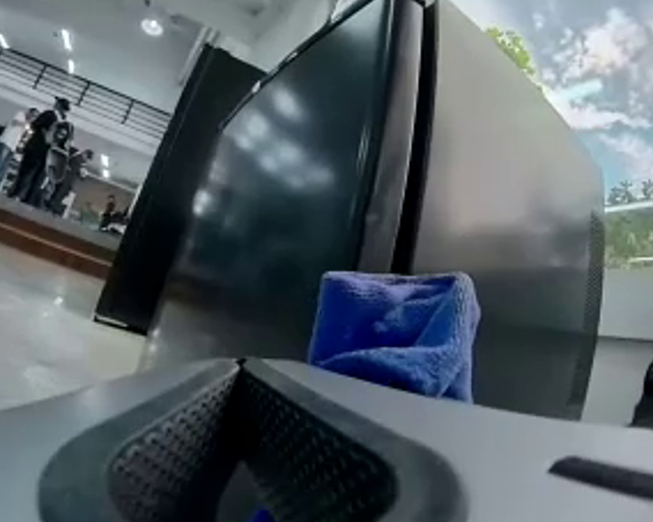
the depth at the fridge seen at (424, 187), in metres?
0.194 m.

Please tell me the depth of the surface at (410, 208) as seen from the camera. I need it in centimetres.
The camera is 19.2 cm from the surface at (410, 208).

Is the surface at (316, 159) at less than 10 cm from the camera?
nope

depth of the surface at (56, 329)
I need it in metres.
The depth is 0.707 m.

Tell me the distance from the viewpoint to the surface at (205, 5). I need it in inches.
108.6 in from the camera.

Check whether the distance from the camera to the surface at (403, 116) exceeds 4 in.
yep

